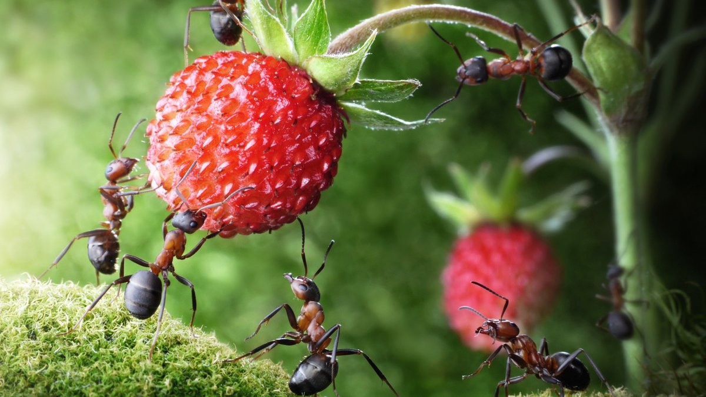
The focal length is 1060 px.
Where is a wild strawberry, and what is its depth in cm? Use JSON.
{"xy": [500, 253], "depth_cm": 9.3}
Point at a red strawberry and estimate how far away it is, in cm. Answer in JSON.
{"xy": [244, 140], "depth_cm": 6.2}
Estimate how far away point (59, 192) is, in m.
0.10
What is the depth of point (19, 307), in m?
0.06
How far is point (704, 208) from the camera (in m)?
0.11
